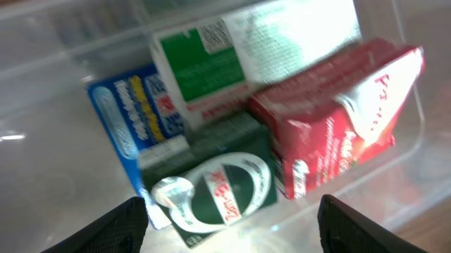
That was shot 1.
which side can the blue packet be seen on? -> left
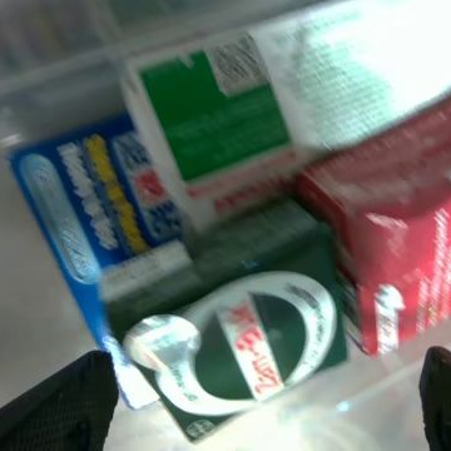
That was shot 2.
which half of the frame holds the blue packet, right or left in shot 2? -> left
